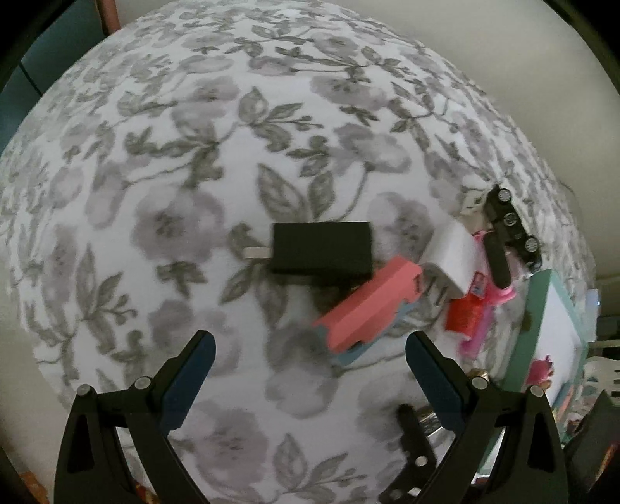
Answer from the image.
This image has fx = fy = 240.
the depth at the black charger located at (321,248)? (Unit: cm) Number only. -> 12
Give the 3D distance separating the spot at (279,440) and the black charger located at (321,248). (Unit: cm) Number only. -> 13
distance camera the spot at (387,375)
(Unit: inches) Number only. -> 6
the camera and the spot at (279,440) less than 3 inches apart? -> No
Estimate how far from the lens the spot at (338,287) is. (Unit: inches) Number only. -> 6
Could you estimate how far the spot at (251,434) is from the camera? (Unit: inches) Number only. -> 5
